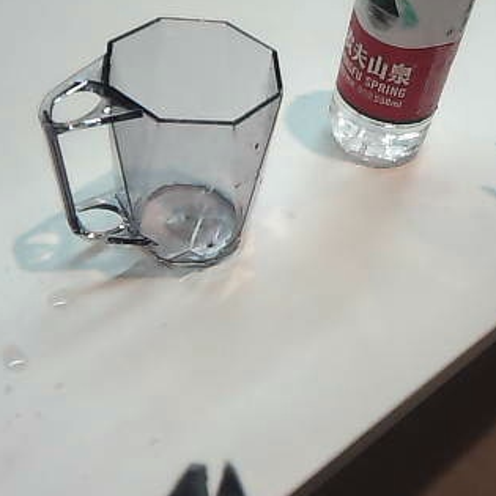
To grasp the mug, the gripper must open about 97 millimeters.
